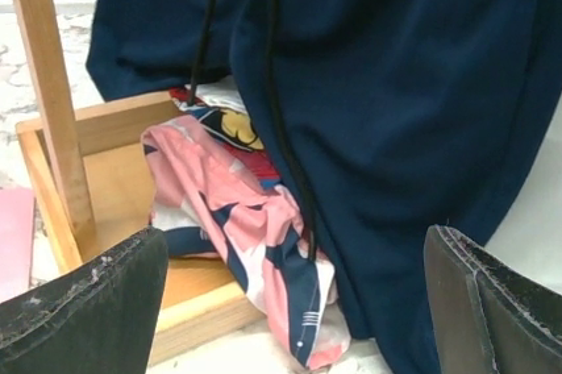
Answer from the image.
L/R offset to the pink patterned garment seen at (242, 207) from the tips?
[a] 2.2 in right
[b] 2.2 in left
[b] 2.2 in left
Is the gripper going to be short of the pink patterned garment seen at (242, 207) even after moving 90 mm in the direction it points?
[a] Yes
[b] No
[a] Yes
